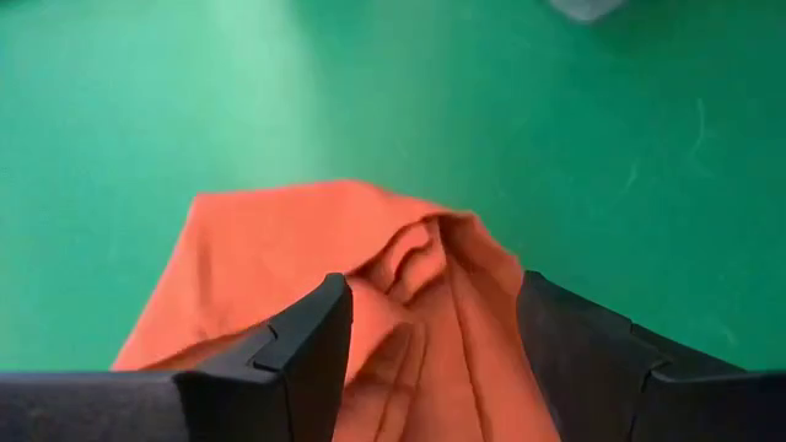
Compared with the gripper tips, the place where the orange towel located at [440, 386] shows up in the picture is lower.
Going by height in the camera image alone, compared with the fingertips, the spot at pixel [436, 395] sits lower.
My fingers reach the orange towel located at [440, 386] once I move 0.01m right, 0.05m down and 0.02m forward.
